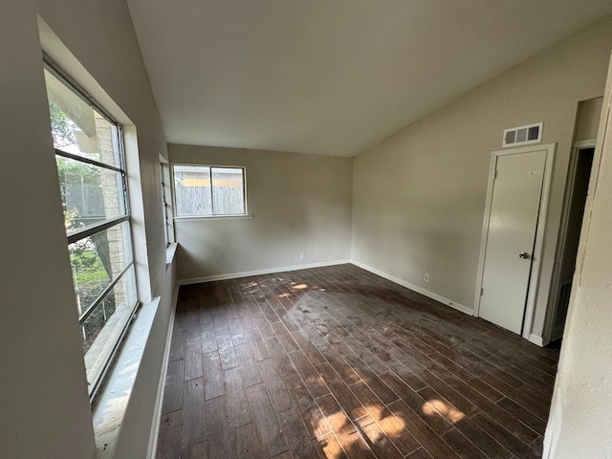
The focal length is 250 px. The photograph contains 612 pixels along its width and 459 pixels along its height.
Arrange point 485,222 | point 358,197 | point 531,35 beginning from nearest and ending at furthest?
1. point 531,35
2. point 485,222
3. point 358,197

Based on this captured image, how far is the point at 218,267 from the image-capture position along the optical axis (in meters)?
4.52

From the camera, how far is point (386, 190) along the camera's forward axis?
455 centimetres

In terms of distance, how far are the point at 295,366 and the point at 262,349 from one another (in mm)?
434

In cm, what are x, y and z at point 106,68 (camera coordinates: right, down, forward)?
(-90, -72, 112)

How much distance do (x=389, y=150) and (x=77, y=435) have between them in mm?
4720

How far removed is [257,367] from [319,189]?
3662 millimetres

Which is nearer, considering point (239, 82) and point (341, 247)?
point (239, 82)

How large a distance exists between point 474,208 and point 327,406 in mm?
2839

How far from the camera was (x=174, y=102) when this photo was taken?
2729mm

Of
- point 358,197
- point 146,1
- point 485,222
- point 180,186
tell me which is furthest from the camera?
point 358,197

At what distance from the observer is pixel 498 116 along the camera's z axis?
2.83 m

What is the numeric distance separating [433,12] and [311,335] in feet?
10.3

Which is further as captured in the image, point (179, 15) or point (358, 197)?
point (358, 197)

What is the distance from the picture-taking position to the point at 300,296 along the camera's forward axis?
3816 mm

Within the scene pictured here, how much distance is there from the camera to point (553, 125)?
7.93 feet

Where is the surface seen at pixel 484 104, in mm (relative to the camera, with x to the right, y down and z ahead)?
(2125, -1487, 2965)

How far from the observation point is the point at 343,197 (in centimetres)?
545

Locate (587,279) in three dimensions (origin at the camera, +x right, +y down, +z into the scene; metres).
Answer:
(0.50, 0.09, 0.44)

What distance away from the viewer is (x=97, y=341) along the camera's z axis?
45.8 inches

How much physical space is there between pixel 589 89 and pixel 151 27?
3598 mm

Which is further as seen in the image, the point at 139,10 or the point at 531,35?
the point at 531,35

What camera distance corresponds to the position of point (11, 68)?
49 centimetres
